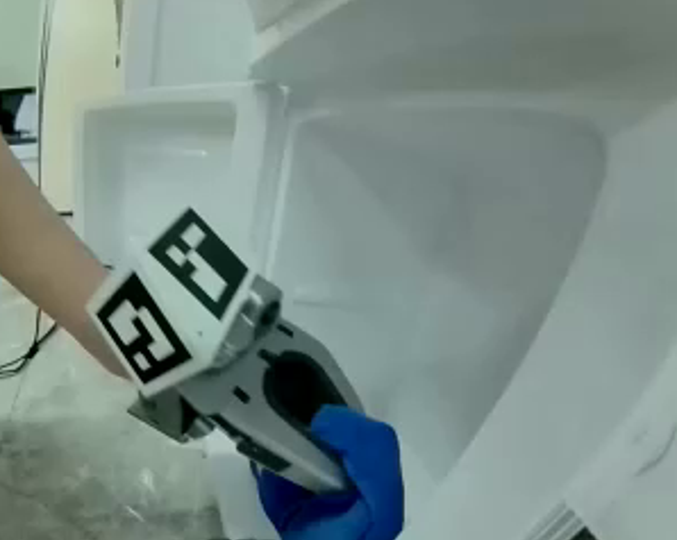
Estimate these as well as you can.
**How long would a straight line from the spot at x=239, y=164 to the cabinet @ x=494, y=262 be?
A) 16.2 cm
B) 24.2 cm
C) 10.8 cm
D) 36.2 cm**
B

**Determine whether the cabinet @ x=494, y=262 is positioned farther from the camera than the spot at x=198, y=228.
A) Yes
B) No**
A

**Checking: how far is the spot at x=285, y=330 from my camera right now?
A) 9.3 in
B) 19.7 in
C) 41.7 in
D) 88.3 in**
A

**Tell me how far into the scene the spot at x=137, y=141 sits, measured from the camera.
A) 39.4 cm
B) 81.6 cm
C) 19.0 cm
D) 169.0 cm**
A

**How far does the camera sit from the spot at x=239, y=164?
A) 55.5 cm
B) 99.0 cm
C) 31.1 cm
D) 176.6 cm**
C

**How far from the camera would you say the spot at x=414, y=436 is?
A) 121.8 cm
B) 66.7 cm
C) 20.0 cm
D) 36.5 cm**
D

